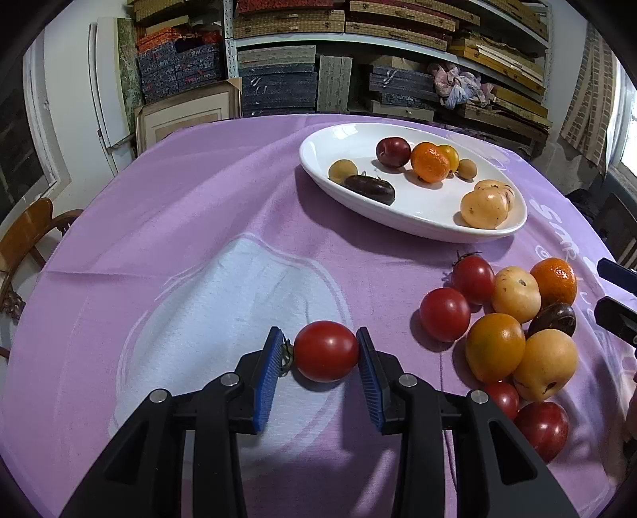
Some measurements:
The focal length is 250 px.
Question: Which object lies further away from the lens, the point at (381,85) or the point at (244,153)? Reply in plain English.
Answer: I think the point at (381,85).

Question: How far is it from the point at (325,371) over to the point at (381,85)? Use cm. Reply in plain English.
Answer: roughly 133.8 cm

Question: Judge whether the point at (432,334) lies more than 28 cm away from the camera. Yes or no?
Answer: no

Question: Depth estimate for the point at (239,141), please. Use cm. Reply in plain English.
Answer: Estimated at 36.0 cm.

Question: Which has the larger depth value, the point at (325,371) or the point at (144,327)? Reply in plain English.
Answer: The point at (144,327) is deeper.

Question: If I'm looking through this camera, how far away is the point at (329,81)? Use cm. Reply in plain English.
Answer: Estimated at 97.2 cm.

